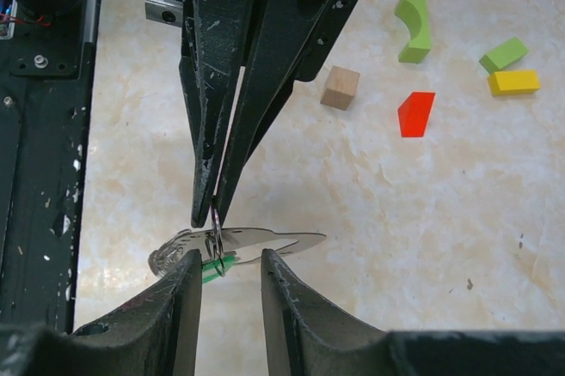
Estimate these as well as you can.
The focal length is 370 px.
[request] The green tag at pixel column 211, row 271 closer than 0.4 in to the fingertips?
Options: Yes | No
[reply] No
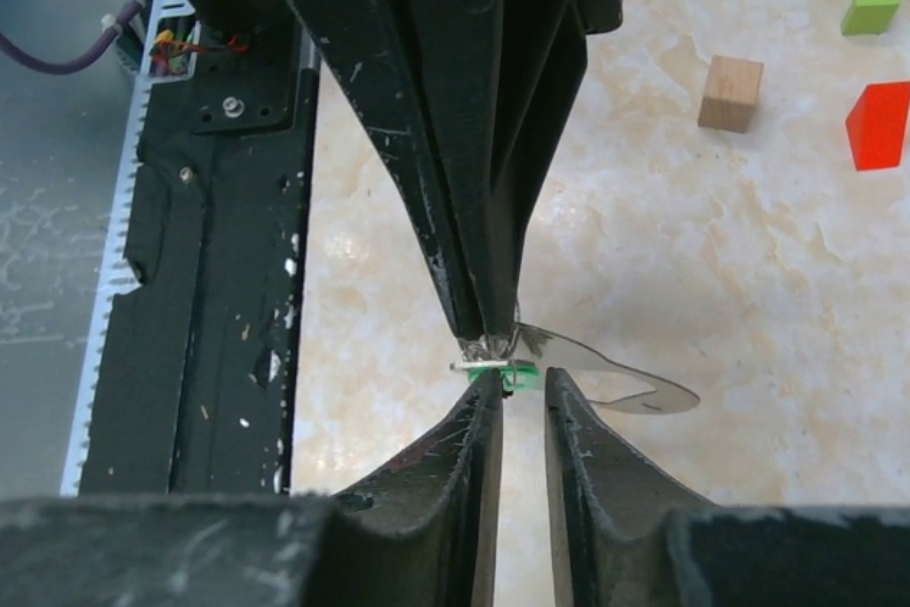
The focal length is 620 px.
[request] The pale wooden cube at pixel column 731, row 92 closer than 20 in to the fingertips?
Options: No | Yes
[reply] Yes
